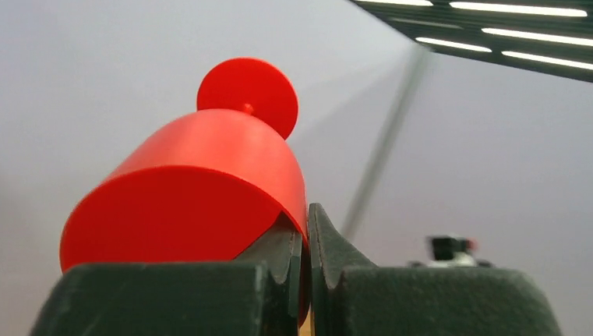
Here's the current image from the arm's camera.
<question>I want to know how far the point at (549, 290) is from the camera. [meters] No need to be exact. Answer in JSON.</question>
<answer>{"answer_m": 0.71}</answer>
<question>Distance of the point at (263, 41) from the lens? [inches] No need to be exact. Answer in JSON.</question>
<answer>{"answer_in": 27}</answer>
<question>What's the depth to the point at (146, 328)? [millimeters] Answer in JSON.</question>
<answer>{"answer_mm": 31}</answer>
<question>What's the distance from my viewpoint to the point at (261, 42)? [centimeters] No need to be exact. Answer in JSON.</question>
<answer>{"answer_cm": 68}</answer>
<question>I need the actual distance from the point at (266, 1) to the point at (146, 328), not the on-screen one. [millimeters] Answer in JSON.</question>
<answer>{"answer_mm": 704}</answer>
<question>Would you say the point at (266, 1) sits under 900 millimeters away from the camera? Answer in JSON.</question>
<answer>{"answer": true}</answer>
